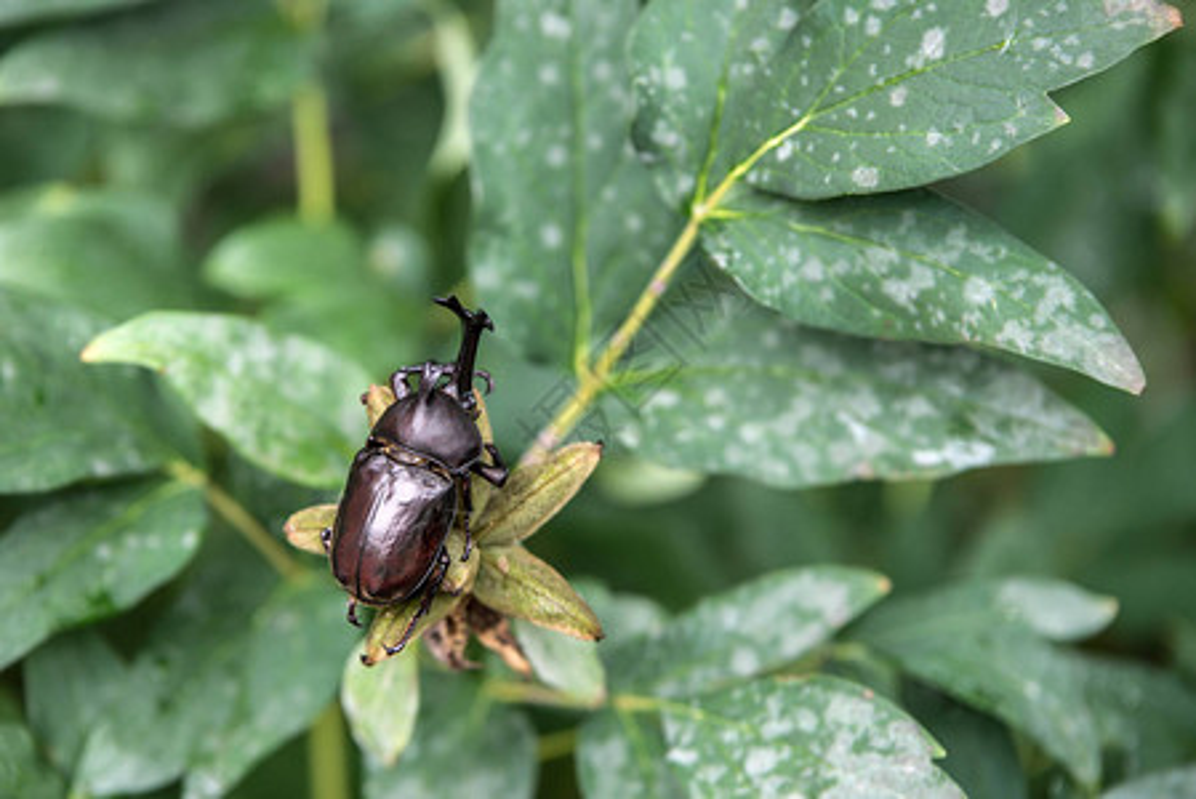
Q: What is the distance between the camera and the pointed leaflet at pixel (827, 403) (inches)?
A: 14
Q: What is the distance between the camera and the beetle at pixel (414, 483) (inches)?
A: 11
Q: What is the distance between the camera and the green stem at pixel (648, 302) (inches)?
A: 13
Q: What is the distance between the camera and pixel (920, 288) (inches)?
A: 12
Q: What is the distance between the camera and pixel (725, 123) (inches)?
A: 13
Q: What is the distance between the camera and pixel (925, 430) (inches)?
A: 13
